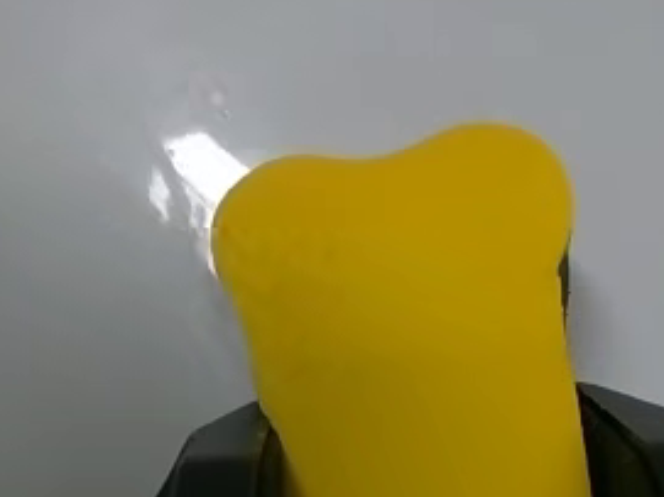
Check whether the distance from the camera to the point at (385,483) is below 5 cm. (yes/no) No.
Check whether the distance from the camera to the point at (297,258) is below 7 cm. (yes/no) No.
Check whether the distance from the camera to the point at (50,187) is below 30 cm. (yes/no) Yes.
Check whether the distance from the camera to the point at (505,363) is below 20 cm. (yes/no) Yes.
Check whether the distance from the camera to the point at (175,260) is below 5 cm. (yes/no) No.
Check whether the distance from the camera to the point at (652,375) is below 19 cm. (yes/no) Yes.
